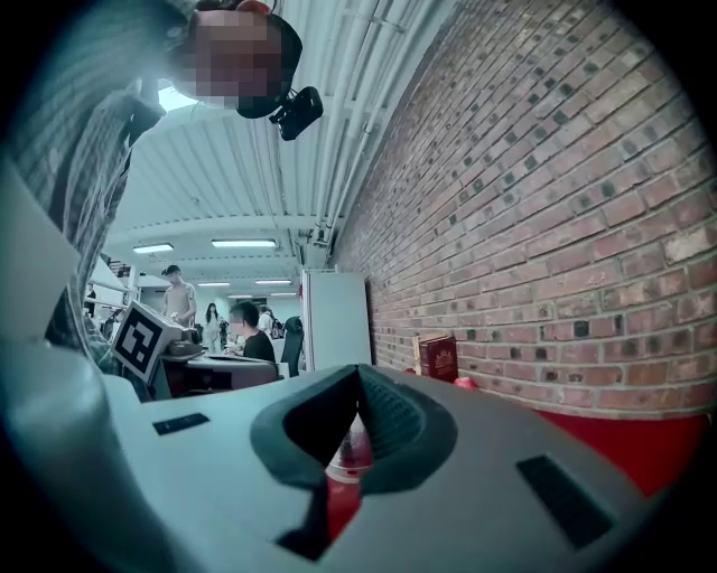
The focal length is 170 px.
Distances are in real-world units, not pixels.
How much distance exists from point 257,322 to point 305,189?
6.150 ft

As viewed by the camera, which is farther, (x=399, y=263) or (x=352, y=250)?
(x=352, y=250)

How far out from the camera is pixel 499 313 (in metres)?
0.450

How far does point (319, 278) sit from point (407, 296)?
0.744 meters

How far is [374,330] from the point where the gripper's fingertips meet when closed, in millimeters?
1395

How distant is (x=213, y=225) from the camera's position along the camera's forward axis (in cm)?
224.7

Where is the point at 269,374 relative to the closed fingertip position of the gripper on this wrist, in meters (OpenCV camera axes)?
(-0.102, 0.058, 0.073)

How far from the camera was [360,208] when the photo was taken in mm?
1753

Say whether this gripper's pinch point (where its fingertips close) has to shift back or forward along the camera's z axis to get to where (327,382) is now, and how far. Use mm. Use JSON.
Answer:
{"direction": "back", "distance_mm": 20}

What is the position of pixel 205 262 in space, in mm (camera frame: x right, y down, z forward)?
(-3857, -553, 3418)

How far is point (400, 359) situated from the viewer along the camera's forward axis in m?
1.040

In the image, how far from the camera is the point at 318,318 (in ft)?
4.321

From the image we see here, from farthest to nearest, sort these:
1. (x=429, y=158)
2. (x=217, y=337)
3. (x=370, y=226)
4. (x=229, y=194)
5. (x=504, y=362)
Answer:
(x=217, y=337)
(x=229, y=194)
(x=370, y=226)
(x=429, y=158)
(x=504, y=362)

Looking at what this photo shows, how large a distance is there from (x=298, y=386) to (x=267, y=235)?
3.566 metres

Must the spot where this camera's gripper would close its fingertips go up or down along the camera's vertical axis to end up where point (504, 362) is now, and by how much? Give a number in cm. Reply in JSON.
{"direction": "down", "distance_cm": 19.7}

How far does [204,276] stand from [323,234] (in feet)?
12.275

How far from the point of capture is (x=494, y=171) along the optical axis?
1.347 feet

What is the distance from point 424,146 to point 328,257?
116.66 inches

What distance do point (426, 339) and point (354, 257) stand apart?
1.487 metres

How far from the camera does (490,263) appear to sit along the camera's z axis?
1.580 ft

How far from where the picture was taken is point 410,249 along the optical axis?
0.931 m

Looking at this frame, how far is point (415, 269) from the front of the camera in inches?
35.41

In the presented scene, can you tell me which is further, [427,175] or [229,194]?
[229,194]

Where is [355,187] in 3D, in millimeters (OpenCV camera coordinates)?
(-27, -1129, 1815)

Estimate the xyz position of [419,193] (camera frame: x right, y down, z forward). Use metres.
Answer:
(0.330, -0.490, 0.815)

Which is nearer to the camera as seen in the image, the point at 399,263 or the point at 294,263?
the point at 399,263

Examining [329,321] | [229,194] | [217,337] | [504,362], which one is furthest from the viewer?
[217,337]
